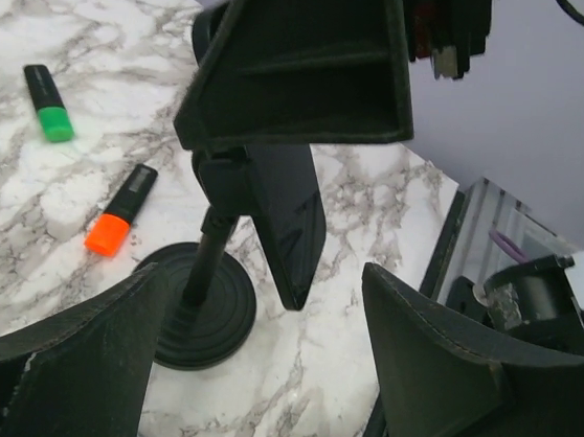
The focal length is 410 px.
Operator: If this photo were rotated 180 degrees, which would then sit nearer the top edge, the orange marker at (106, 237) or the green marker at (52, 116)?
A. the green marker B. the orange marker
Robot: B. the orange marker
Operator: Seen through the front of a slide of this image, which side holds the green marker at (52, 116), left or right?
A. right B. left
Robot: B. left
